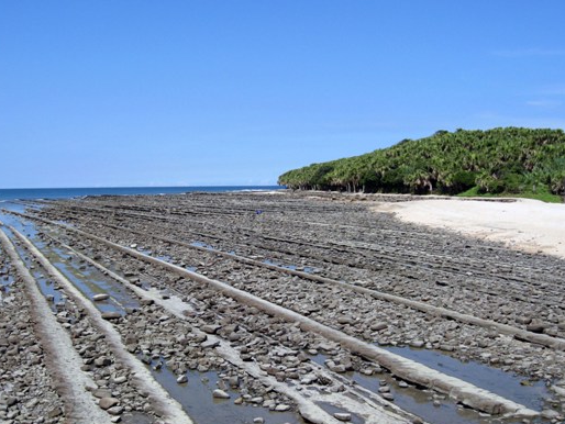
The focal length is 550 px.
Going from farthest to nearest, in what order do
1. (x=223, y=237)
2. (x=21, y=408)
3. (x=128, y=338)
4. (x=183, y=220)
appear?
1. (x=183, y=220)
2. (x=223, y=237)
3. (x=128, y=338)
4. (x=21, y=408)

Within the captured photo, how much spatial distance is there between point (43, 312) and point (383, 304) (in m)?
8.45

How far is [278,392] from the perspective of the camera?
8.38 m

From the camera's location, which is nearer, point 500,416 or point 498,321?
point 500,416

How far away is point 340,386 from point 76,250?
2116cm

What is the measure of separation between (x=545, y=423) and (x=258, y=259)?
16.1 metres

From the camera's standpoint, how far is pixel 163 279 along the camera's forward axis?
60.2 feet

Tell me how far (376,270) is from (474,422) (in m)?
11.9

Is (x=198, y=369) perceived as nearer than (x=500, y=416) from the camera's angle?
No

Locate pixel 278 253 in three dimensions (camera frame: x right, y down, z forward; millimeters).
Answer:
(-179, 1851, 24715)

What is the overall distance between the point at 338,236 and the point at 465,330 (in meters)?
19.4

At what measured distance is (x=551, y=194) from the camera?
217ft

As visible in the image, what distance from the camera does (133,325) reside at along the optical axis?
12101 mm

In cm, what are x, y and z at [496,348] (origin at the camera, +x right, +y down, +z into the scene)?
(401, 258, 1052)

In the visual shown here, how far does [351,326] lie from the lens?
39.3ft

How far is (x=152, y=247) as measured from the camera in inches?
1073

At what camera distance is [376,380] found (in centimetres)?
897

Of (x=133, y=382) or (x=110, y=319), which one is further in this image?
(x=110, y=319)

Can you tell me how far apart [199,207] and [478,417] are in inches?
2403

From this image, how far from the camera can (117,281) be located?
18083 mm

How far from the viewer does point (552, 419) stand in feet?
24.6

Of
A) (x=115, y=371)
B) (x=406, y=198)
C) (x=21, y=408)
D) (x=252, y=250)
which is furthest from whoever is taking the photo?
(x=406, y=198)

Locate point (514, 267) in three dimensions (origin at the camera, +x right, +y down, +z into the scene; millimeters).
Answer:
(8188, 1973, 19883)
